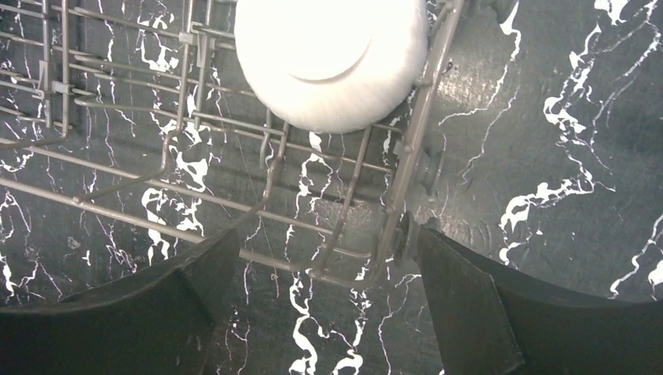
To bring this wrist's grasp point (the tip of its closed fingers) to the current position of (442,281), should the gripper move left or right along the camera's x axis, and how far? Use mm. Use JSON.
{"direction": "right", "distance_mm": 45}

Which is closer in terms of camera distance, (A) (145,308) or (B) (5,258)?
(A) (145,308)

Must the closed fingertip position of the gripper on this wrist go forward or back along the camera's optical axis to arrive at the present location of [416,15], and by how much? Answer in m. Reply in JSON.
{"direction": "forward", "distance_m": 0.024}

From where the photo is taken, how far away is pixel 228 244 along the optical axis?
0.134 meters

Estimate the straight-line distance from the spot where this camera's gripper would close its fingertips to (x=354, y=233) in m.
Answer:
0.119

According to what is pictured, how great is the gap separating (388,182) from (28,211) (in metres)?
0.332

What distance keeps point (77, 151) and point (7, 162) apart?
0.250ft

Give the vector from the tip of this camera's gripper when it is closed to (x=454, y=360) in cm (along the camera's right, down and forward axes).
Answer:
(4.6, 3.5, -4.4)

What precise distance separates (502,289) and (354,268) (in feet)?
0.658

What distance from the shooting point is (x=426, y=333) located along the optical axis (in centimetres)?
27.6

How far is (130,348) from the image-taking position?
0.068m

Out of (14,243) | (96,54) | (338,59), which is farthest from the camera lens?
(14,243)

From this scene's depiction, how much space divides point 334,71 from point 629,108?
0.193 meters

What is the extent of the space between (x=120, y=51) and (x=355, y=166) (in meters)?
0.202

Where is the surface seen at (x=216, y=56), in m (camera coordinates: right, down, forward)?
(-0.084, -0.099, 0.247)

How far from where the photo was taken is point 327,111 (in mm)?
184

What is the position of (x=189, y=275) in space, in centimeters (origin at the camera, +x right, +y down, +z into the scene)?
(-4.1, 2.4, 9.7)

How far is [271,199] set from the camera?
0.270 m

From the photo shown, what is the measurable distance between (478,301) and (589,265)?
213mm

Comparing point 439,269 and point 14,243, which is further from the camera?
point 14,243

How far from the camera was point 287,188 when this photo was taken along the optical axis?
10.42 inches

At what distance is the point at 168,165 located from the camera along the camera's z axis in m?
0.277

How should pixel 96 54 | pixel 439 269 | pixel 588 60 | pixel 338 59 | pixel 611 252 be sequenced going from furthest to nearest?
pixel 96 54 > pixel 611 252 > pixel 588 60 > pixel 338 59 > pixel 439 269

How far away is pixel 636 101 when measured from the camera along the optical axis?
0.210m

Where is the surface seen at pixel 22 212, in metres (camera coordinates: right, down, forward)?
(-0.291, 0.020, 0.315)

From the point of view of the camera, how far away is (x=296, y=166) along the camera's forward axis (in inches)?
10.19

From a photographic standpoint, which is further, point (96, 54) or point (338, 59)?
point (96, 54)
